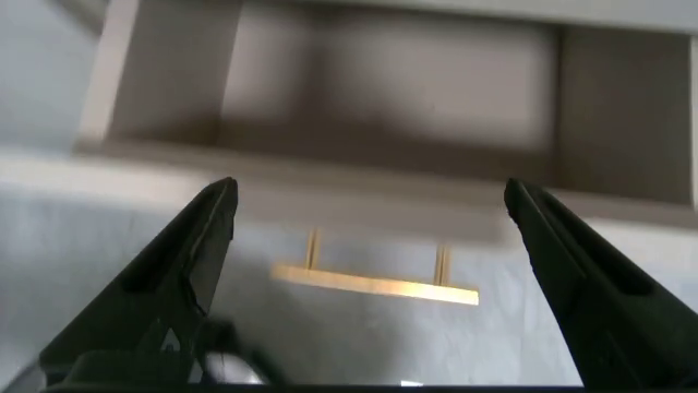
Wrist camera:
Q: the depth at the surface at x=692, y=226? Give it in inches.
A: That's 7.6 inches.
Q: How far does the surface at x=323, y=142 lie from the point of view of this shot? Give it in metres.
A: I'd say 0.358 metres.
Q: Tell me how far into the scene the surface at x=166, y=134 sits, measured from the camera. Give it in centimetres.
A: That's 26.5 centimetres.
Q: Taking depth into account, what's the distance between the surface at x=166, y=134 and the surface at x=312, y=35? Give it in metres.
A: It comes to 0.197 metres.
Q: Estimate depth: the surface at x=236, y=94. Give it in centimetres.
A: I'd say 36.2 centimetres.
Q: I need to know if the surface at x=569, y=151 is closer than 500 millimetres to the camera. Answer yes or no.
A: yes
